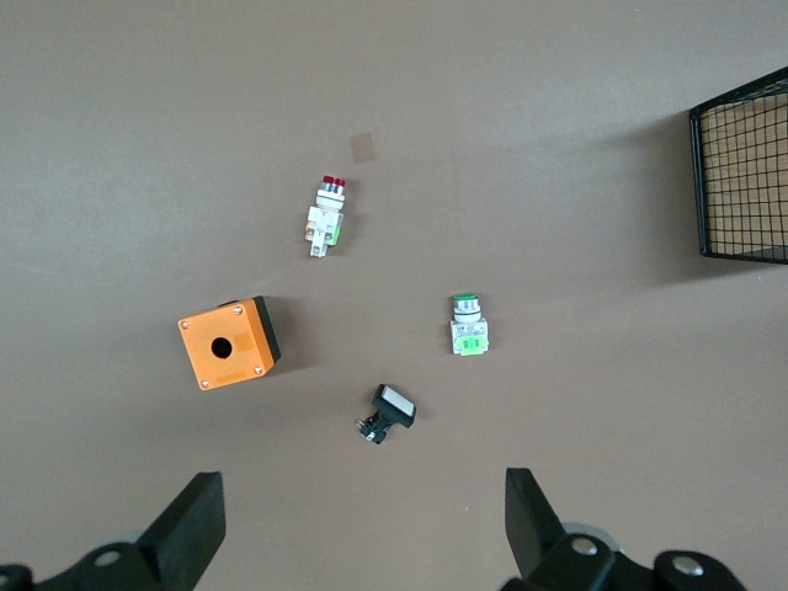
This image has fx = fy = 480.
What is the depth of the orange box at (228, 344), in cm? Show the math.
Physical size: about 8.6 cm
Opposite edges: (190, 356), (272, 331)
Size in the image = sqrt((272 - 190)^2 + (356 - 331)^2) = 86 px
Depth = focal length * physical size / size in the image = 480 * 8.6 / 86 = 48.0 cm
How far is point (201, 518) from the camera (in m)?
0.132
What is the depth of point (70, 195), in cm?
51.8
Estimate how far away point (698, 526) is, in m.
0.565
